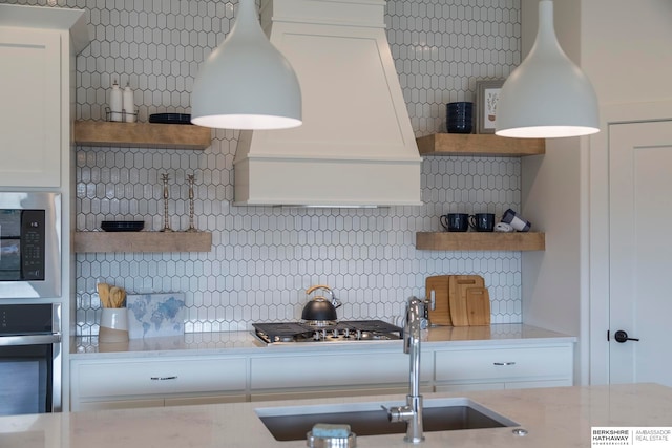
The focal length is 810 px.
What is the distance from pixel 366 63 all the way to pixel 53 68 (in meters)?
1.54

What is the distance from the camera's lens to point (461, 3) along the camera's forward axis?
193 inches

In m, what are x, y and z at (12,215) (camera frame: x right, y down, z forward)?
(-1.48, -0.04, 3.70)

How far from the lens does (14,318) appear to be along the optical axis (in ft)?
12.1

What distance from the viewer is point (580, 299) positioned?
4.31m

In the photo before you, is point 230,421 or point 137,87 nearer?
point 230,421

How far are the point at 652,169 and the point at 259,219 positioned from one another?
2.12m

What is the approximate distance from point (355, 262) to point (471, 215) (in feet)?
2.54

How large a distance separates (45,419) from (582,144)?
300 cm

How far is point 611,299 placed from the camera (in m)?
4.30

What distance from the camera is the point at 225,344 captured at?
4016 mm

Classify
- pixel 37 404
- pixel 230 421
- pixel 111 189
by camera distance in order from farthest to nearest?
pixel 111 189, pixel 37 404, pixel 230 421

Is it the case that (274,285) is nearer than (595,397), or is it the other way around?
(595,397)

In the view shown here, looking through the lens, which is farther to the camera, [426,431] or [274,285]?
[274,285]

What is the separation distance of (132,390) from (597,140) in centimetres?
267

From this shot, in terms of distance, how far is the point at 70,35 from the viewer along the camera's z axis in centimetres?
388

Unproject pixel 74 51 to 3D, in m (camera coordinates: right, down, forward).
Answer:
(-1.35, -0.88, 4.16)

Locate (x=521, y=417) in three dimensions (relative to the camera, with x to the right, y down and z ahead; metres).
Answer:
(0.59, 0.62, 2.59)

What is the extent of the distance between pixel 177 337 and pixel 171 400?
51 cm

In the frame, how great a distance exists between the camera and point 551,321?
4.63m

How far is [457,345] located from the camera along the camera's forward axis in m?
4.19

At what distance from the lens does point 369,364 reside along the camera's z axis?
13.4 ft

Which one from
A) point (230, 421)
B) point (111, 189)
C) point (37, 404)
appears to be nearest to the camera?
point (230, 421)
